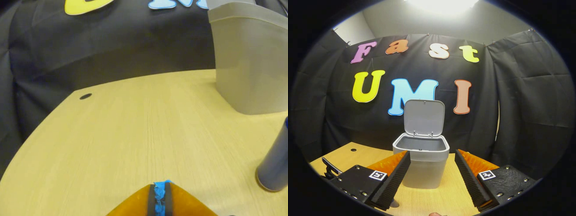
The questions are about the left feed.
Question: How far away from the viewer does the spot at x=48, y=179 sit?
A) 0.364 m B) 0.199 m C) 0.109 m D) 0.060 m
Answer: B

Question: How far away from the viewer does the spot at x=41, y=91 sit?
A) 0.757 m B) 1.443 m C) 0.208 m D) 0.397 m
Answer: A

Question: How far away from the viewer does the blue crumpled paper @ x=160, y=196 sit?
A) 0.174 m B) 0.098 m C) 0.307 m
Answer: B

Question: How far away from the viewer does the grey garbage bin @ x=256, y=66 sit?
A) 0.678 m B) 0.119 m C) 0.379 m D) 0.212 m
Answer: D

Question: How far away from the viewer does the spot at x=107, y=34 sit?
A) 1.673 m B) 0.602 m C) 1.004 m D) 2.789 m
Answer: B

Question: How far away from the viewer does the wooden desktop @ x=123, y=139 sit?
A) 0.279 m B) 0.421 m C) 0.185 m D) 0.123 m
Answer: A

